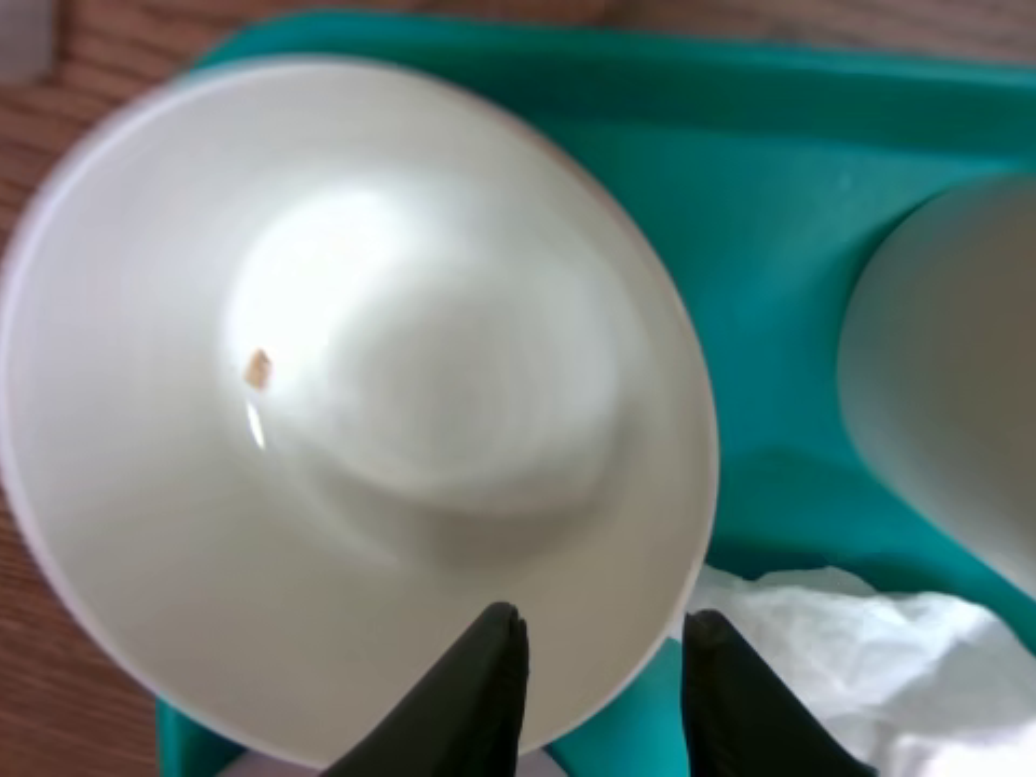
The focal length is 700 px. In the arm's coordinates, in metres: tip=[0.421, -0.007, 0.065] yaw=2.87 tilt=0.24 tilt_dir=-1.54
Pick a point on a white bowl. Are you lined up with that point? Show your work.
White bowl: at (348, 385)
Where the gripper would land: (619, 503)
Offset right in the picture ≈ -0.063 m
Offset up in the picture ≈ 0.019 m
Picture right, in the arm's axes = (cos(yaw), sin(yaw)) = (cos(2.87), sin(2.87)) = (-0.963, 0.268)
Picture up, in the arm's axes = (-sin(yaw), cos(yaw)) = (-0.268, -0.963)
Move = offset right × picture right + offset up × picture up = -0.063 × (-0.963, 0.268) + 0.019 × (-0.268, -0.963) = (0.056, -0.035) m
Goal = tip + move = (0.421, -0.007) + (0.056, -0.035) = (0.477, -0.042) m
Length of the move = √(0.056² + (-0.035)²) = 0.066 m
Lined up (within 0.02 m)? 0.066 ≥ 0.02, so no
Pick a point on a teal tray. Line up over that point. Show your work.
Teal tray: at (765, 150)
Where the gripper would land: (619, 503)
Offset right in the picture ≈ 0.027 m
Offset up in the picture ≈ 0.070 m
Picture right, in the arm's axes = (cos(yaw), sin(yaw)) = (cos(2.87), sin(2.87)) = (-0.963, 0.268)
Picture up, in the arm's axes = (-sin(yaw), cos(yaw)) = (-0.268, -0.963)
Move = offset right × picture right + offset up × picture up = 0.027 × (-0.963, 0.268) + 0.070 × (-0.268, -0.963) = (-0.045, -0.060) m
Goal = tip + move = (0.421, -0.007) + (-0.045, -0.060) = (0.376, -0.067) m
Length of the move = √((-0.045)² + (-0.060)²) = 0.075 m
Lined up before moving (within 0.02 m)? 0.075 ≥ 0.02, so no
